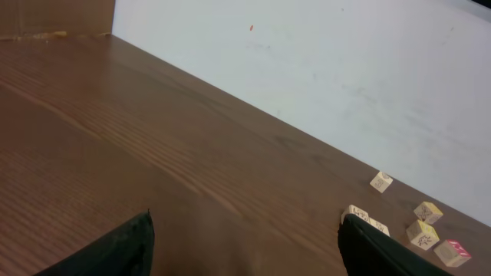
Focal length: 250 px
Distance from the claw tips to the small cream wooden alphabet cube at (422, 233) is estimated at 17.3 inches.
